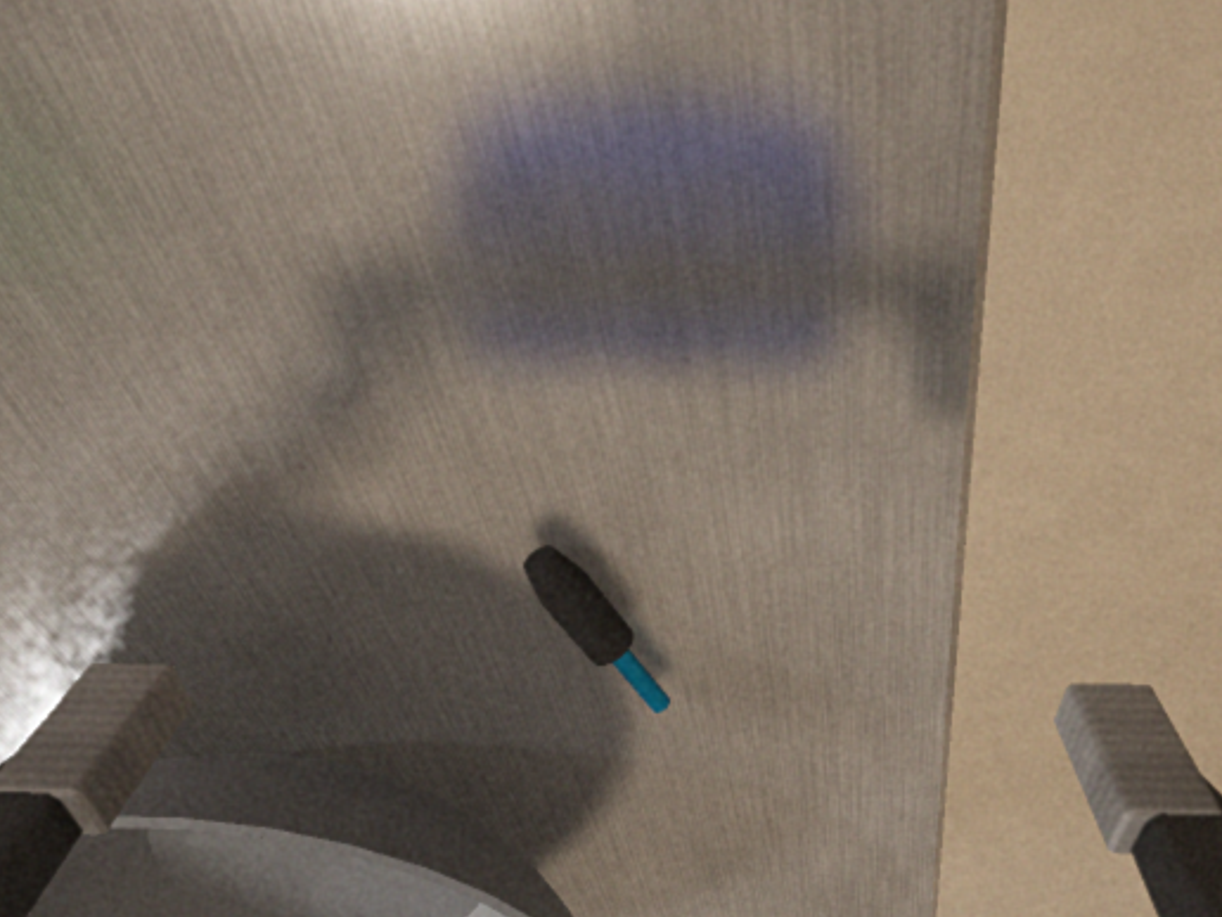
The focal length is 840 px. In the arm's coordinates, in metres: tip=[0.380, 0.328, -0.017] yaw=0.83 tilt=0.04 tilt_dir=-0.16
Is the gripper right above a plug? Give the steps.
Plug: at (590, 619)
Spot straight below the gripper: (640, 514)
Gap right in the image ≈ -0.008 m
Gap up in the image ≈ -0.016 m
Image right, in the arm's axes = (cos(yaw), sin(yaw)) = (cos(0.83), sin(0.83)) = (0.675, 0.738)
Image up, in the arm's axes = (-sin(yaw), cos(yaw)) = (-0.738, 0.675)
Move = gap right × image right + gap up × image up = -0.008 × (0.675, 0.738) + (-0.016) × (-0.738, 0.675) = (0.006, -0.017) m
New position = tip + move = (0.380, 0.328) + (0.006, -0.017) = (0.386, 0.311) m
Length of the move = √(0.006² + (-0.017)²) = 0.018 m
Lined up (within 0.02 m)? 0.018 < 0.02, so yes
